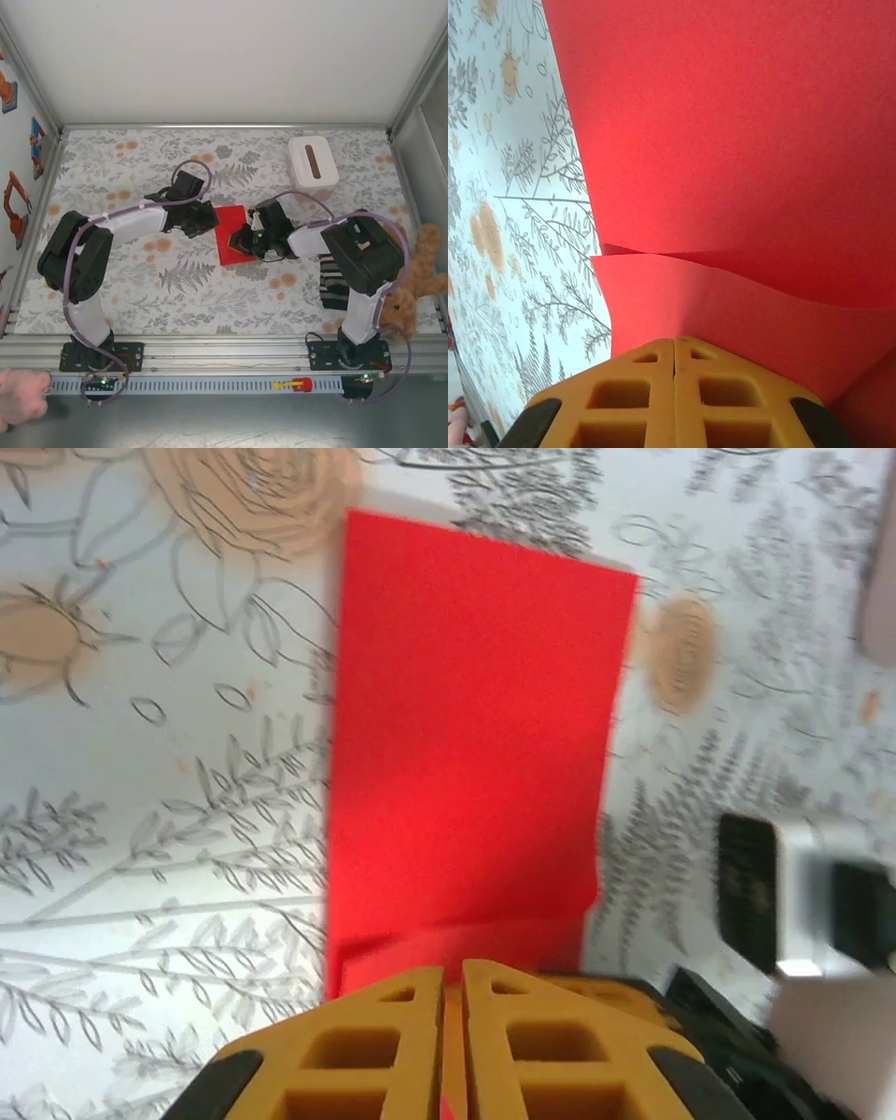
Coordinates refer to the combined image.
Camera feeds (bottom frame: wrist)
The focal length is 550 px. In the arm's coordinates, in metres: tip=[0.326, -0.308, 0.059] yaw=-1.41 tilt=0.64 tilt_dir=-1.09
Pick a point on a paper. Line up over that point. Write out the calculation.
Paper: at (476, 729)
Spot straight below the gripper: (335, 889)
Offset right in the image ~ 0.041 m
Offset up in the image ~ 0.035 m
Image right, in the arm's axes = (cos(yaw), sin(yaw)) = (cos(-1.41), sin(-1.41)) = (0.160, -0.987)
Image up, in the arm's axes = (-sin(yaw), cos(yaw)) = (0.987, 0.160)
Move = offset right * image right + offset up * image up = 0.041 * (0.160, -0.987) + 0.035 * (0.987, 0.160) = (0.041, -0.035) m
New position = tip + move = (0.326, -0.308) + (0.041, -0.035) = (0.367, -0.343) m
Distance to move = sqrt(0.041**2 + (-0.035)**2) = 0.054 m
Lined up already (within 0.02 m)? 0.054 >= 0.02, so no
